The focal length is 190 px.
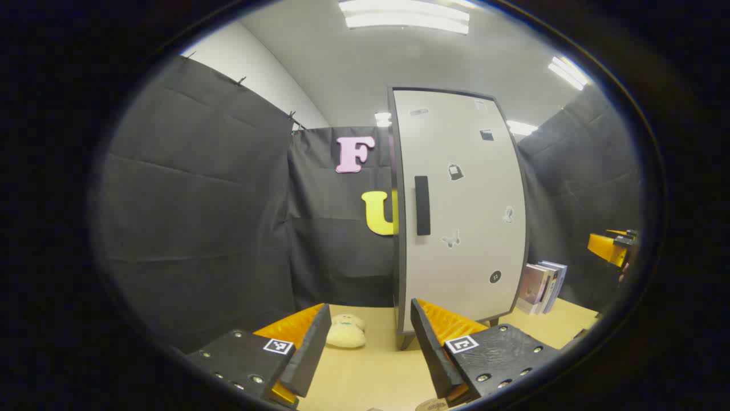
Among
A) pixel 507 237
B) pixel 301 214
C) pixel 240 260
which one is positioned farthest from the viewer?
pixel 301 214

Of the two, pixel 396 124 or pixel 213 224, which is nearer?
pixel 396 124

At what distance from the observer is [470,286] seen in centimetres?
40.4

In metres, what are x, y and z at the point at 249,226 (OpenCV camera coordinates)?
(-0.662, 0.122, 0.895)

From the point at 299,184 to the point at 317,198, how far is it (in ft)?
0.549

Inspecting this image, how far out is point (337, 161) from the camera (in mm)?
1248

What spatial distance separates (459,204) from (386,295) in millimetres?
926

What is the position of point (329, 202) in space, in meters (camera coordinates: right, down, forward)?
(-0.239, -0.040, 1.214)

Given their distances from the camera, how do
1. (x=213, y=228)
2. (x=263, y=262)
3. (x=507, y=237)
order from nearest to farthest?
1. (x=507, y=237)
2. (x=213, y=228)
3. (x=263, y=262)

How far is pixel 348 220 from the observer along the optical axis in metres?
1.146

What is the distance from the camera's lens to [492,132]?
0.435m

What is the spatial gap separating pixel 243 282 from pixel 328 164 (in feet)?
3.386

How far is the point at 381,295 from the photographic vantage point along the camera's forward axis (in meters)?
1.066

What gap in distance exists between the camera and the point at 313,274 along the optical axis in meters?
1.077

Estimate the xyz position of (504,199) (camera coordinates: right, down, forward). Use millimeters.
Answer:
(409, -27, 420)

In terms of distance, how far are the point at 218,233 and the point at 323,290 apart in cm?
76.1

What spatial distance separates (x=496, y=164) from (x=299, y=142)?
127.8 cm

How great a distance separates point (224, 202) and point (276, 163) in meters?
0.555

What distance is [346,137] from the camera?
127.3 centimetres

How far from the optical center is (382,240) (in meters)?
1.135

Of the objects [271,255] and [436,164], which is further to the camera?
[271,255]

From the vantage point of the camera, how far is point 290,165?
1.208 meters

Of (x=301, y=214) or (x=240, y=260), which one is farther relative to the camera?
(x=301, y=214)
